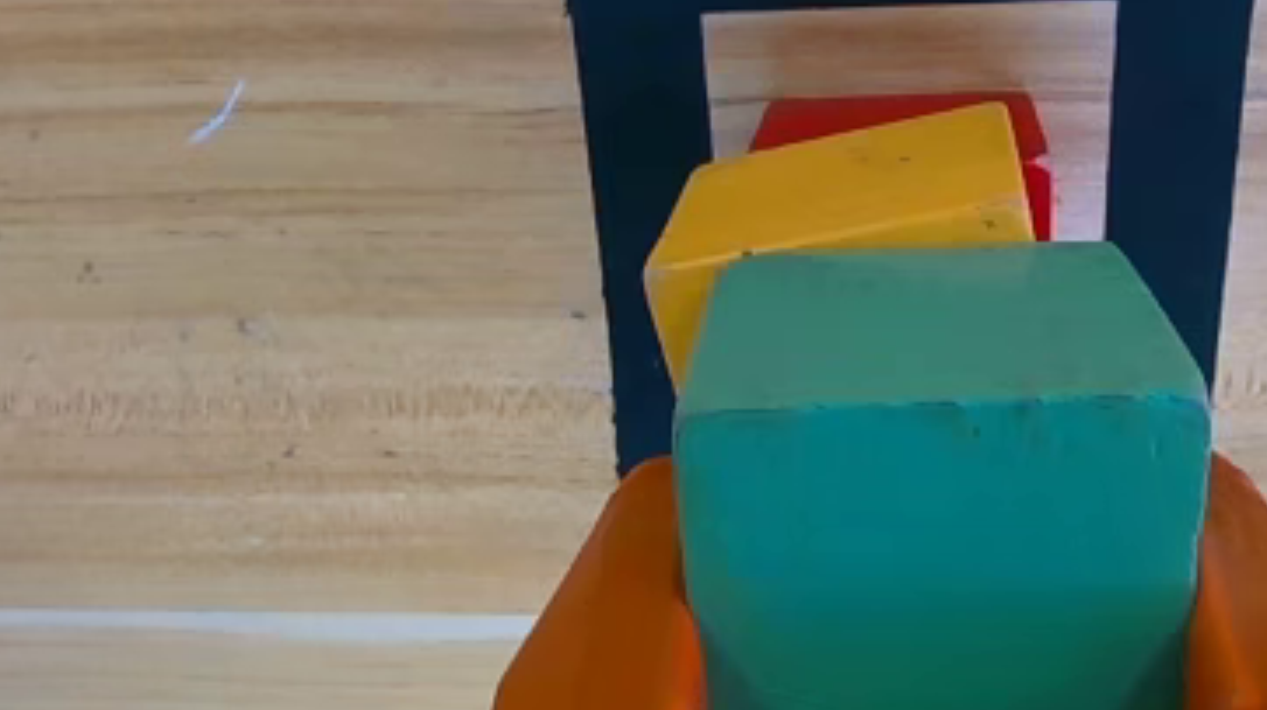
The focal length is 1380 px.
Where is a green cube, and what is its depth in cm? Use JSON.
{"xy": [932, 536], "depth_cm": 11.0}
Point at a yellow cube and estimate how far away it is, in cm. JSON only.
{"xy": [824, 204], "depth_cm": 16.1}
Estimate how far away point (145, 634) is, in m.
0.266
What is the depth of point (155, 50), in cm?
21.5
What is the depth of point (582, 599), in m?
0.115
